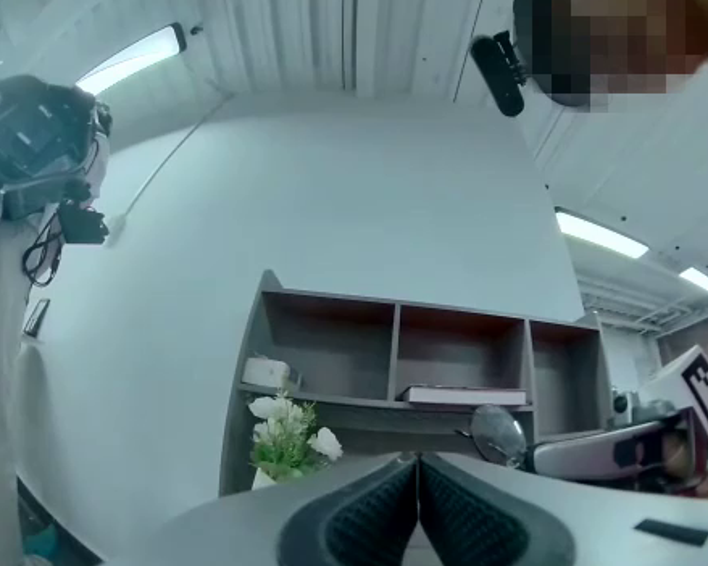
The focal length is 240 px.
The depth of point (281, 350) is 609 millimetres.
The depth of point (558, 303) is 626 millimetres.
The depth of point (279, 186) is 978 millimetres.
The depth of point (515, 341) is 485 millimetres.
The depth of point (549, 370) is 511 millimetres.
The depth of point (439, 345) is 575 millimetres.
